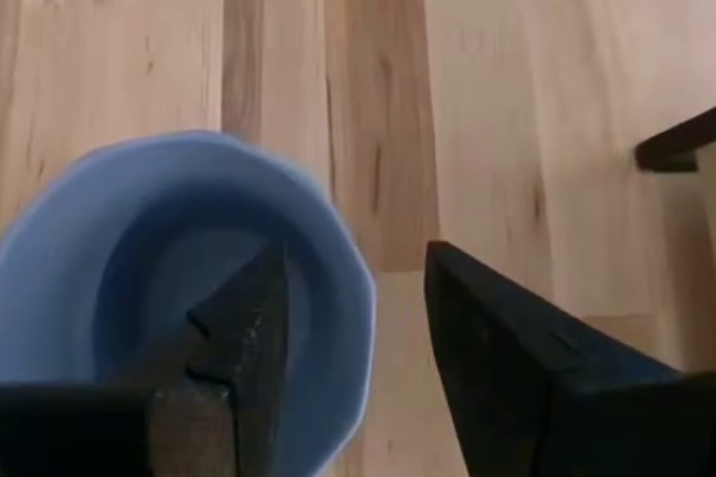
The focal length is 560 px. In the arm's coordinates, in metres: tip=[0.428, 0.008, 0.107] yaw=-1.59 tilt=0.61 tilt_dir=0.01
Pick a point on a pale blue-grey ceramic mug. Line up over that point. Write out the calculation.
Pale blue-grey ceramic mug: pixel (167, 205)
Where the gripper would land: (338, 291)
Error right in the picture ~ -0.051 m
Error up in the picture ~ 0.021 m
Picture right, in the arm's axes = (cos(yaw), sin(yaw)) = (cos(-1.59), sin(-1.59)) = (-0.019, -1.000)
Picture up, in the arm's axes = (-sin(yaw), cos(yaw)) = (1.000, -0.019)
Move = error right * picture right + error up * picture up = -0.051 * (-0.019, -1.000) + 0.021 * (1.000, -0.019) = (0.022, 0.051) m
New position = tip + move = (0.428, 0.008) + (0.022, 0.051) = (0.450, 0.059) m
Distance to move = sqrt(0.022**2 + 0.051**2) = 0.056 m
Lined up before the move (within 0.02 m)? 0.056 >= 0.02, so no
